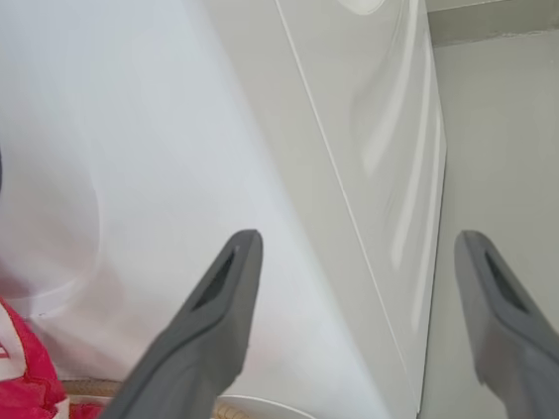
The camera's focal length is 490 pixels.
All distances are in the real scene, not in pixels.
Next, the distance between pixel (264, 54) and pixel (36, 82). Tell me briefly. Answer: Somewhere around 0.107 metres.
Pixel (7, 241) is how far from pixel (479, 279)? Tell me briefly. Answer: Approximately 0.346 metres.
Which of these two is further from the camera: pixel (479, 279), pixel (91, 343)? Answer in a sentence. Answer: Pixel (91, 343) is the more distant one.
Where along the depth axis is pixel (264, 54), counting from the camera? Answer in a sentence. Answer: The depth is 0.196 metres.
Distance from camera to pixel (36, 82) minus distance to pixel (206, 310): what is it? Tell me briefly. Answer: Something like 0.142 metres.
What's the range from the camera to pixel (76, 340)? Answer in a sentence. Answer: It's 0.393 metres away.
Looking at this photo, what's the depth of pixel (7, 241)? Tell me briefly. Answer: Looks like 0.354 metres.
